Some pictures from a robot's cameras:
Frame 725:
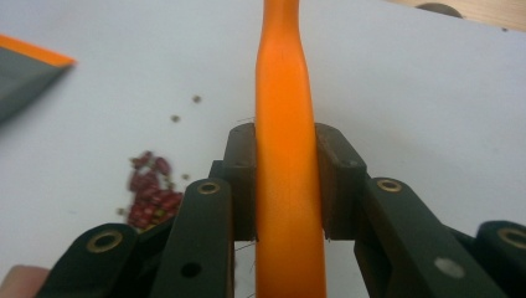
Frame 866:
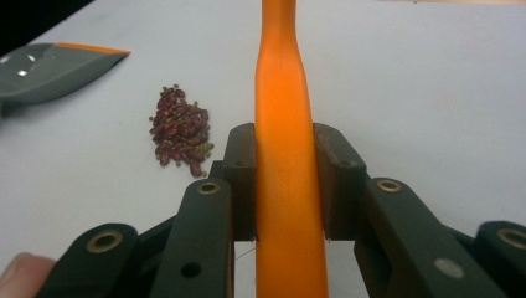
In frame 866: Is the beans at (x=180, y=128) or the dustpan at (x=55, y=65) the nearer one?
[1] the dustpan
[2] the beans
[2] the beans
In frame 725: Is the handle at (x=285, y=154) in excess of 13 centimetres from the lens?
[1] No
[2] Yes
[1] No
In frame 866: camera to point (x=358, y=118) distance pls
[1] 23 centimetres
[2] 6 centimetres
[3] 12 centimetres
[1] 23 centimetres
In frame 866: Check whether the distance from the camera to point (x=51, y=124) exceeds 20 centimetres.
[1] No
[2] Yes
[2] Yes
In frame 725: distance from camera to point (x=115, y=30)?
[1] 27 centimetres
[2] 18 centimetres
[1] 27 centimetres
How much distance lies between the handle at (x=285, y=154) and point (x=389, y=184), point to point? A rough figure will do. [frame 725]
3 centimetres.
